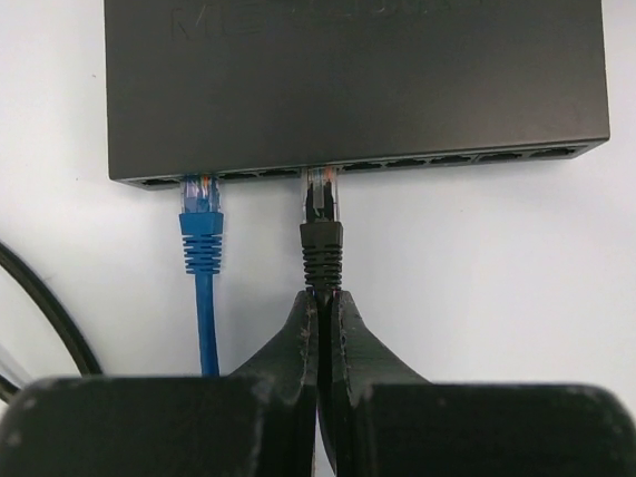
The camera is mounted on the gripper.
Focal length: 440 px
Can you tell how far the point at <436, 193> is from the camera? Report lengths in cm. It's roughly 15.2 centimetres from the lens.
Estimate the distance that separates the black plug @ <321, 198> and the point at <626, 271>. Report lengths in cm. Looks like 10.5 centimetres.
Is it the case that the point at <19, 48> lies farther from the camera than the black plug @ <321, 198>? Yep
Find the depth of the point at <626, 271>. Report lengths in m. The camera is 0.141 metres from the point at <626, 271>.
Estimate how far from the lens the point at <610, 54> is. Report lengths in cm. I'd say 14.6 centimetres.
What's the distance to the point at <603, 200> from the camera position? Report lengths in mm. 143 millimetres from the camera.
